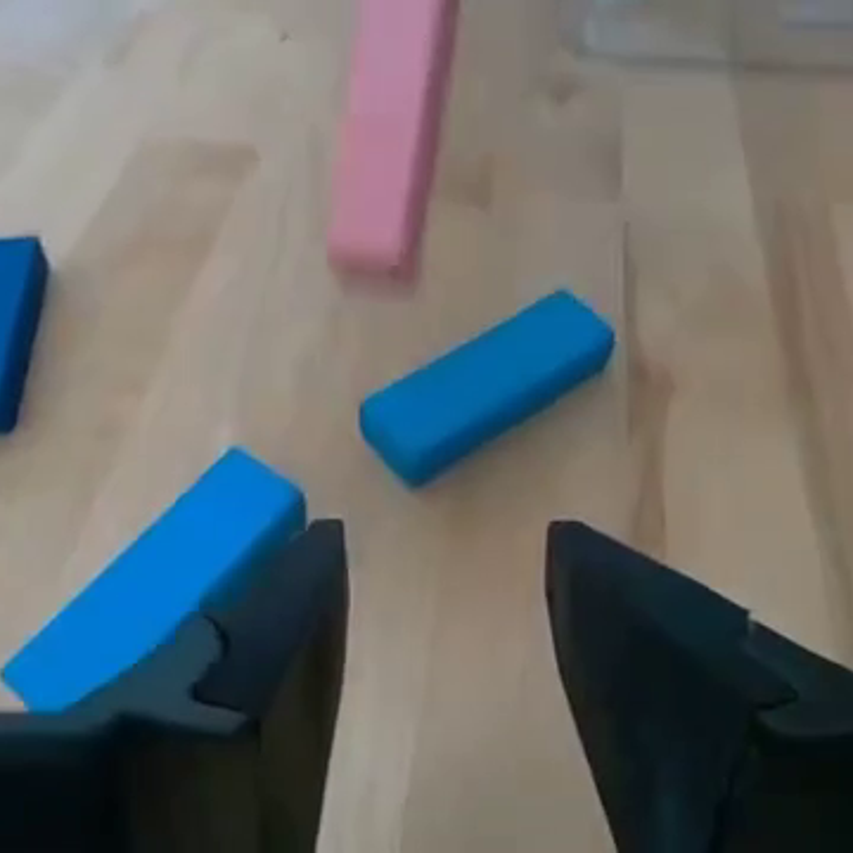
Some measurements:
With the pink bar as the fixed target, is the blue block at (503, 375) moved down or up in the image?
up

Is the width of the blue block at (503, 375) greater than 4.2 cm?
no

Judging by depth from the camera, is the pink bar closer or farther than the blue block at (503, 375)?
closer

